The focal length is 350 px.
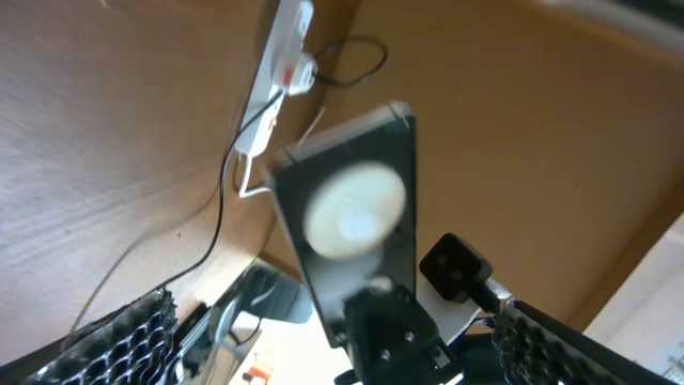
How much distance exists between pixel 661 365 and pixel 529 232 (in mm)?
2115

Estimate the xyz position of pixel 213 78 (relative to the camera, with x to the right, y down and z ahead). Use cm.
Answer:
(-12.8, -11.3, 34.2)

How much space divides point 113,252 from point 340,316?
22.5cm

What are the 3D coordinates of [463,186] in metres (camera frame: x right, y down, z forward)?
(0.286, -0.016, 0.822)

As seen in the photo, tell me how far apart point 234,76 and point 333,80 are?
47.9 cm

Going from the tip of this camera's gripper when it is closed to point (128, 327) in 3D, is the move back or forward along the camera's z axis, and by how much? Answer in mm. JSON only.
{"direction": "back", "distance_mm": 20}

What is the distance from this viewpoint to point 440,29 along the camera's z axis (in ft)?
2.448

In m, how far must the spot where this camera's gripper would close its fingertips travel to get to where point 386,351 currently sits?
0.160

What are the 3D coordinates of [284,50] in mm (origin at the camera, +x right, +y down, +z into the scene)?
(-69, -169, 412)

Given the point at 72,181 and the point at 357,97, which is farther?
the point at 357,97

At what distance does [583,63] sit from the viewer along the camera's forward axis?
0.699 m

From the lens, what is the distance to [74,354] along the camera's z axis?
2.44 inches

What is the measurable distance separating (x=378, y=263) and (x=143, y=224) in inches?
9.92

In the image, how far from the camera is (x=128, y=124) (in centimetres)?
26.0

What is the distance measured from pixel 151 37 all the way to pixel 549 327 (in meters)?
0.282

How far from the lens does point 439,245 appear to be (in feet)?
0.963

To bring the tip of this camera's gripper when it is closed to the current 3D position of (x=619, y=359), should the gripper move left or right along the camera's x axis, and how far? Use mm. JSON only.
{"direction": "right", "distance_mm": 52}

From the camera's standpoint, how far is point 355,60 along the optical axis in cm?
80.9

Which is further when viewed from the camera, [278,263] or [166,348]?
[278,263]

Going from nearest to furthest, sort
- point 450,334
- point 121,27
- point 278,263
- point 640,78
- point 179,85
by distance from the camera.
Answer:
point 121,27, point 450,334, point 179,85, point 640,78, point 278,263

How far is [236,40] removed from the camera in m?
0.348

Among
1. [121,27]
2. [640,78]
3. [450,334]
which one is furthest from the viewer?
[640,78]

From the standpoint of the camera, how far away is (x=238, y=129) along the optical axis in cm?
45.3

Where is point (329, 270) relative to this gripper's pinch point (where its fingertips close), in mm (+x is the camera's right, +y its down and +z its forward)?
(-7, 11, 108)

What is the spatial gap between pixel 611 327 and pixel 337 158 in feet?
10.619

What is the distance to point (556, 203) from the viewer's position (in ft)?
2.567

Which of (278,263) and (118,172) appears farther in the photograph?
(278,263)
